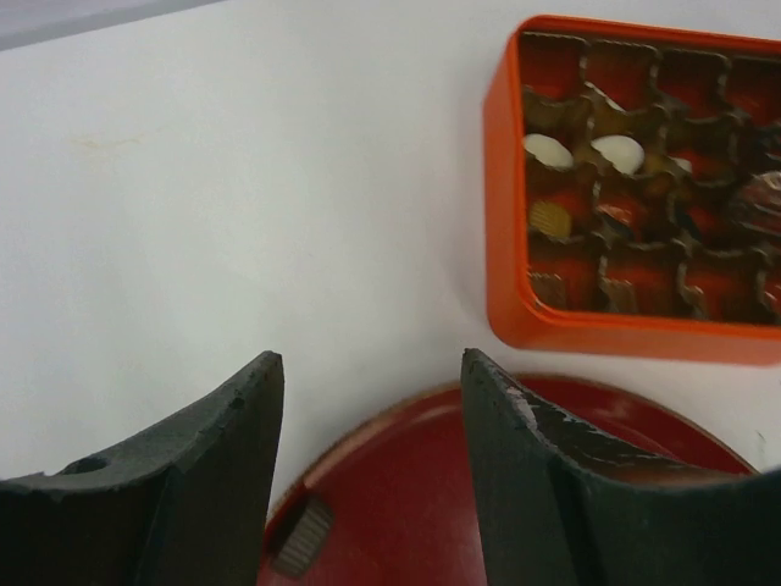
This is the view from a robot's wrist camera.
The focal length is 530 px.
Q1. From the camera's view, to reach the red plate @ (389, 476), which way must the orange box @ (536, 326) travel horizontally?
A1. left

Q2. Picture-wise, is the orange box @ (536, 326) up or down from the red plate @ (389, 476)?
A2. up

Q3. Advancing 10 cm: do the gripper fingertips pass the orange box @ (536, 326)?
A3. yep

